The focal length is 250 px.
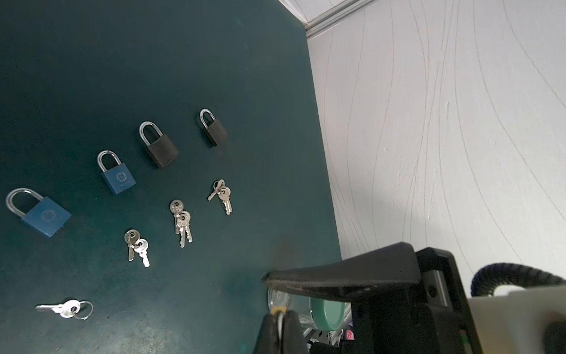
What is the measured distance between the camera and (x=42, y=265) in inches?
8.07

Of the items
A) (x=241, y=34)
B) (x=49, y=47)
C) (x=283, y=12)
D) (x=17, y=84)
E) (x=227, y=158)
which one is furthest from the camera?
(x=283, y=12)

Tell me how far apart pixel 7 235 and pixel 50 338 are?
0.286 feet

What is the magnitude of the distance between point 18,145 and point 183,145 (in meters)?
0.16

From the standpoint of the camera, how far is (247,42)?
1.666 ft

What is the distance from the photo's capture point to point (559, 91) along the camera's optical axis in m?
0.53

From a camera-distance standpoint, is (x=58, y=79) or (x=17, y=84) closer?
(x=17, y=84)

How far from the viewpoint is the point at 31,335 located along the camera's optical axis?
0.19 m

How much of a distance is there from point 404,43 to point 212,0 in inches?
19.55

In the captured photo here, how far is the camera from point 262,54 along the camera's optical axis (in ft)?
1.79

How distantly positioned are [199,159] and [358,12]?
64.8cm

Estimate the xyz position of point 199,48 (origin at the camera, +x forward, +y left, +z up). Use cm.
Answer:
(39.7, 13.2, 18.7)

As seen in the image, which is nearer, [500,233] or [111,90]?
[111,90]

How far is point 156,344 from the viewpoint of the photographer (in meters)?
0.27

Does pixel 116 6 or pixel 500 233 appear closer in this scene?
pixel 116 6

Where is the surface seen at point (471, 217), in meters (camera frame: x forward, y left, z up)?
(0.602, -0.444, -0.090)

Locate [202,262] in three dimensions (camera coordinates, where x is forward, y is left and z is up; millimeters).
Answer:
(336, 110, -109)

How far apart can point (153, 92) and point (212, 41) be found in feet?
0.52

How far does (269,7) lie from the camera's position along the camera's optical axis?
0.60 meters

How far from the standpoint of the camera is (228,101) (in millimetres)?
432

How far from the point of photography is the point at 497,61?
1.888 feet

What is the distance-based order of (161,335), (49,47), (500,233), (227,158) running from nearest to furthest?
(49,47), (161,335), (227,158), (500,233)

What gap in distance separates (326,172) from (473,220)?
0.36m
